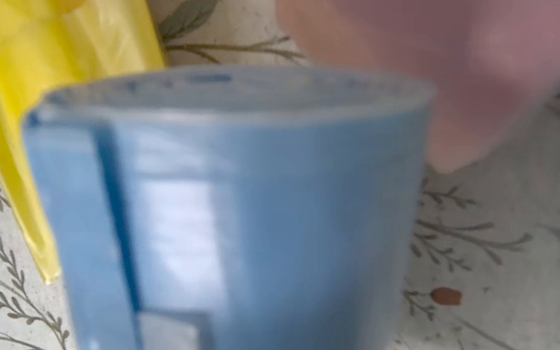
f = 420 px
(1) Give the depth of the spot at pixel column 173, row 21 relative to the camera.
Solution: 13.4 cm
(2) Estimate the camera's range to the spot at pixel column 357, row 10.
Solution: 7.6 cm
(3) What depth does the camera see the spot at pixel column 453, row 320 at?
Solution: 12.2 cm
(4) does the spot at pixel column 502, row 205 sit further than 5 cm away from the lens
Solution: yes
